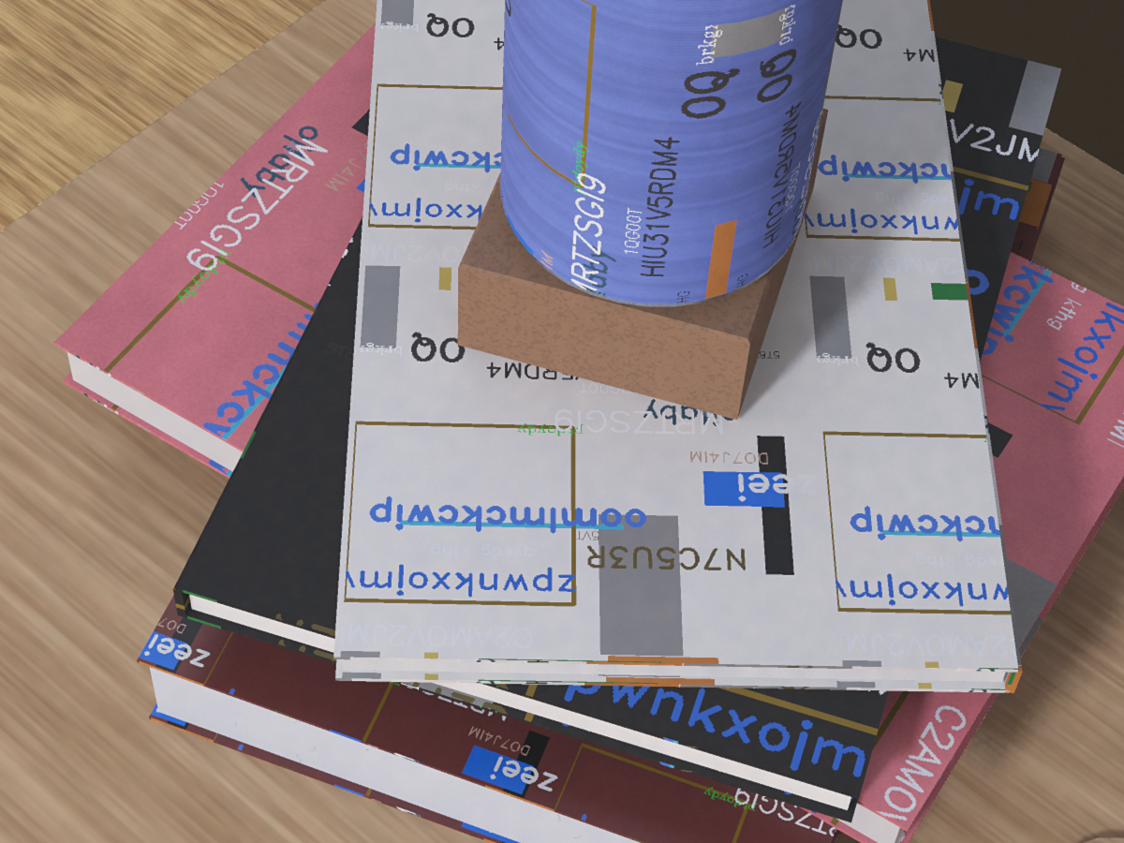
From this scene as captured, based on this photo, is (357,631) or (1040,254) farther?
(1040,254)

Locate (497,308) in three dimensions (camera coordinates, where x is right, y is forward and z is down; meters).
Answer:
(-0.014, 0.499, -0.024)

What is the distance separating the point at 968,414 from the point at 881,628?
6.0 centimetres

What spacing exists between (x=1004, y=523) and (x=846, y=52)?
131 mm

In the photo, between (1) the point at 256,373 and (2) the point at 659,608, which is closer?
(2) the point at 659,608

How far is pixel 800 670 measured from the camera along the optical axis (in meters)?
0.47

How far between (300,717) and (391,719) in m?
0.02

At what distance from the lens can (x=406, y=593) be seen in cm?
47.6

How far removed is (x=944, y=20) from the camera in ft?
2.88

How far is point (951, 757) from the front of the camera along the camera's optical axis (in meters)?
0.48

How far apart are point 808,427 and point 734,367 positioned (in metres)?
0.03

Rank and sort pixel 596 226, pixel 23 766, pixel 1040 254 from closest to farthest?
1. pixel 596 226
2. pixel 23 766
3. pixel 1040 254

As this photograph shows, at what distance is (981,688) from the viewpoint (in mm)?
478

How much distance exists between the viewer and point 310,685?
50.4 cm

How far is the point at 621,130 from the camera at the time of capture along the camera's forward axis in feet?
1.45

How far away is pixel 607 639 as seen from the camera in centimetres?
47.1

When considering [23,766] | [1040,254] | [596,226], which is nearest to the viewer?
[596,226]

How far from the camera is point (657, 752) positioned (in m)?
0.48

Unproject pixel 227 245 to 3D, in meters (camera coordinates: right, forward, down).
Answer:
(-0.081, 0.557, -0.042)

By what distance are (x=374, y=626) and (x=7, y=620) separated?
0.12m

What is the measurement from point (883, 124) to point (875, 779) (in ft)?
0.55

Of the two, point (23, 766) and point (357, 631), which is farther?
point (23, 766)

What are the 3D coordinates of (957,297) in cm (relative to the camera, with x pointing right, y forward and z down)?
(9.1, 52.9, -2.8)
